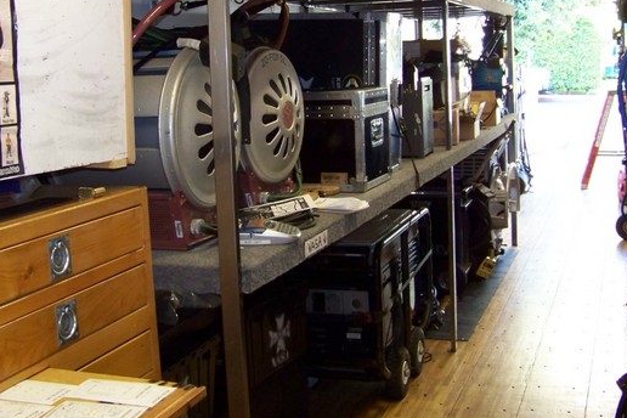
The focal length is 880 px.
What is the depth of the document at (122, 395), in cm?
172.1
